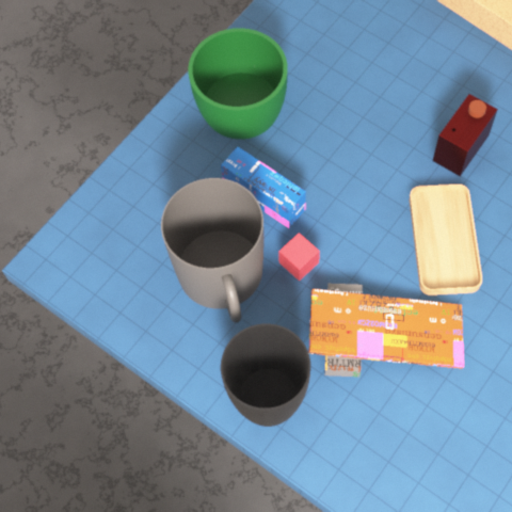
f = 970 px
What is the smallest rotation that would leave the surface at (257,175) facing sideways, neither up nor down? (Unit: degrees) 90
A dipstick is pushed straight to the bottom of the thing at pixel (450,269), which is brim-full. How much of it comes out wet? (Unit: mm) 10
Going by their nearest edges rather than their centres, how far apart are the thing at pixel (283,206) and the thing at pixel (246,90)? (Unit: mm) 25
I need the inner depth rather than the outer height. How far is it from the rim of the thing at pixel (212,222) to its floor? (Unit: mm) 102
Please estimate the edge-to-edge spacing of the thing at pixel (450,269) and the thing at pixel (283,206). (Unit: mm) 110
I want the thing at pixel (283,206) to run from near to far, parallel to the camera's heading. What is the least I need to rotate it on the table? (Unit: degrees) 48
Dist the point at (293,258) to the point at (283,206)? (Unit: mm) 55
